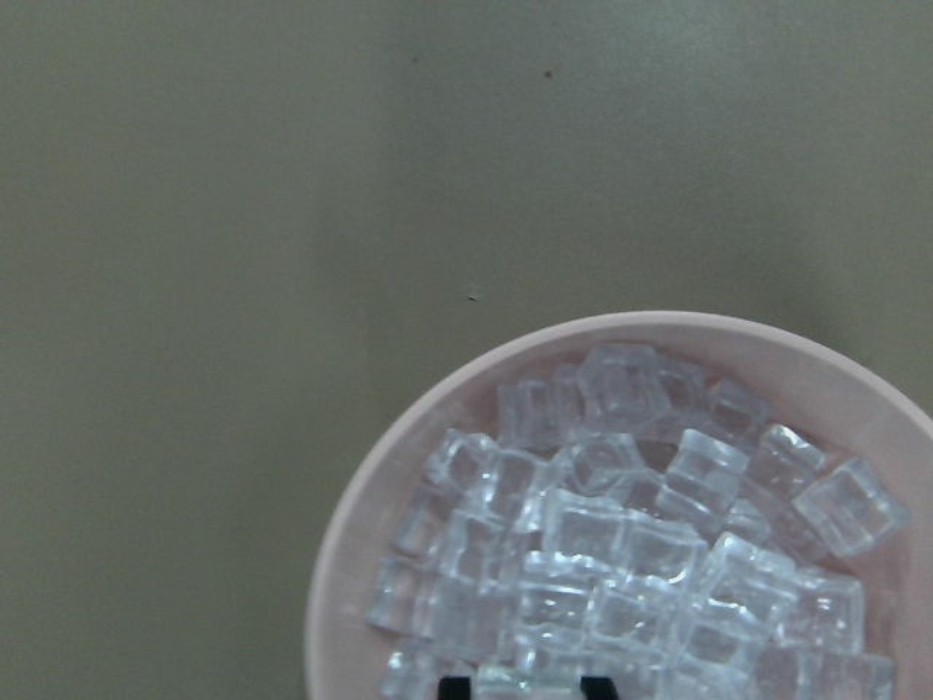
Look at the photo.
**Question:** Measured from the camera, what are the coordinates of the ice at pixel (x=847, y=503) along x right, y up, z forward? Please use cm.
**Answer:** (12.5, -5.1, 22.1)

